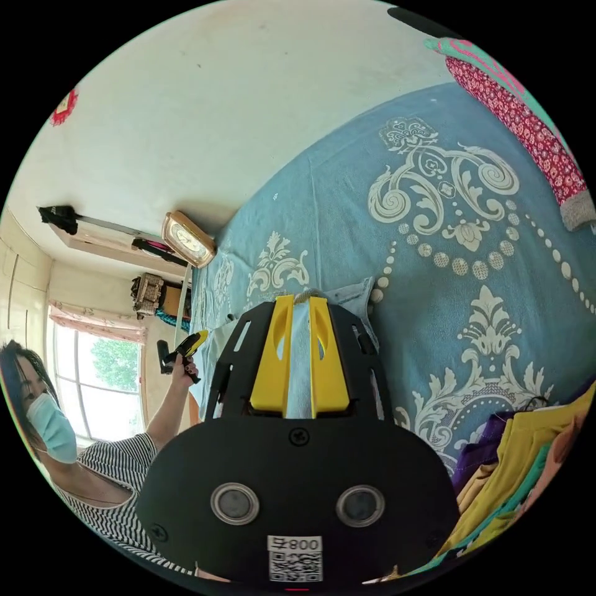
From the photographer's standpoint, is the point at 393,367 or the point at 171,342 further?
the point at 171,342

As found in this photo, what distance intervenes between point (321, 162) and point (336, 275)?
34.0cm

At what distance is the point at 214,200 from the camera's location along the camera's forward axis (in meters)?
0.741

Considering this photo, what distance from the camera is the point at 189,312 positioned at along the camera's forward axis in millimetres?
2466

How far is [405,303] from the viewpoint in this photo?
0.684 ft

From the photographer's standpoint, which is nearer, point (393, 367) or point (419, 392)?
point (419, 392)

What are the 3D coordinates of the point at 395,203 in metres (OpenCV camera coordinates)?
(0.157, -0.163, 0.233)

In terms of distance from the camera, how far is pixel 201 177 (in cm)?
58.5

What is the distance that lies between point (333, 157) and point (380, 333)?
1.435 feet

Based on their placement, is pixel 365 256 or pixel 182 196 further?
pixel 182 196

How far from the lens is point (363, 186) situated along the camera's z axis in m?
0.283

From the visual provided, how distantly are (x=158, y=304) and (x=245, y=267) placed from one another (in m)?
2.386

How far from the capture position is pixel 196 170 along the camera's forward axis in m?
0.539

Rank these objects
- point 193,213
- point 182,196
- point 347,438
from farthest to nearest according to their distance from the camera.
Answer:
1. point 193,213
2. point 182,196
3. point 347,438

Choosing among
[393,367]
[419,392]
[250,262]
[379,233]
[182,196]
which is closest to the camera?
[419,392]

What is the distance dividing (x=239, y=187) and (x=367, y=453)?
895 millimetres

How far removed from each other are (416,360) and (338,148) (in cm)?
50.6

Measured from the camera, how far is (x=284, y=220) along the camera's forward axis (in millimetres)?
459

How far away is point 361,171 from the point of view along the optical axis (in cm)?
28.7

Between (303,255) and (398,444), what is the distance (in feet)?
1.218

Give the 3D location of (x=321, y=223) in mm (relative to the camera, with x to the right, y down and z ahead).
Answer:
(47, -171, 351)

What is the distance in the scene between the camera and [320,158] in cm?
38.5

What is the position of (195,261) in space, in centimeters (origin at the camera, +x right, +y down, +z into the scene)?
(-80.0, -32.2, 116.6)
